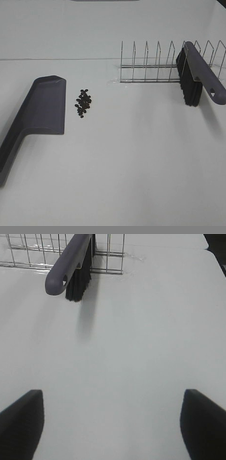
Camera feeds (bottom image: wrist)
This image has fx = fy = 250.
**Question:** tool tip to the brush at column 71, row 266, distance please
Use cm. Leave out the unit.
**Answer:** 31.6

